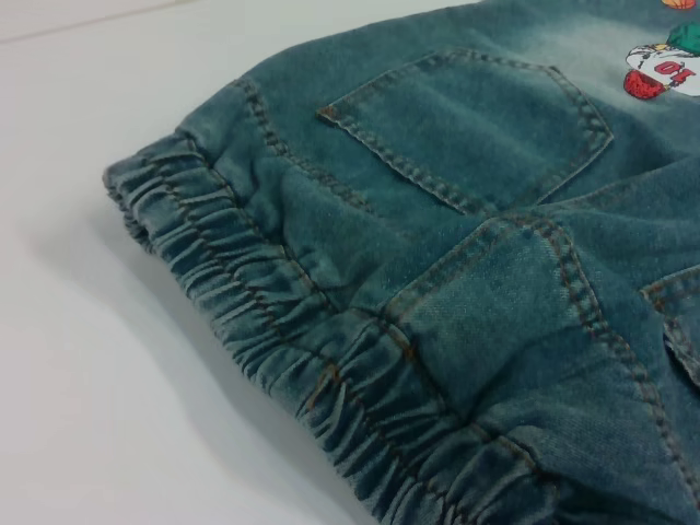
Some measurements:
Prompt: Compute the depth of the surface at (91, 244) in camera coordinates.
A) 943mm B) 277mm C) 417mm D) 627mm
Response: B

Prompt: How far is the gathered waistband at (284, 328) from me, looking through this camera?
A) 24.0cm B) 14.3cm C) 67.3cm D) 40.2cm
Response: A

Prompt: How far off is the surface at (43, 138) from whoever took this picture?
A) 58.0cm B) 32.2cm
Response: B

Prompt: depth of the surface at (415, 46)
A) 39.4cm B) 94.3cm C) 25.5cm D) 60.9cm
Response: A

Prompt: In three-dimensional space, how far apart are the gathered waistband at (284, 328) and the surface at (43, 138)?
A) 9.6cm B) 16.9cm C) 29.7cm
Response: B

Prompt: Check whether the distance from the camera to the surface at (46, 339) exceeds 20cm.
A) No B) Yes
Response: B

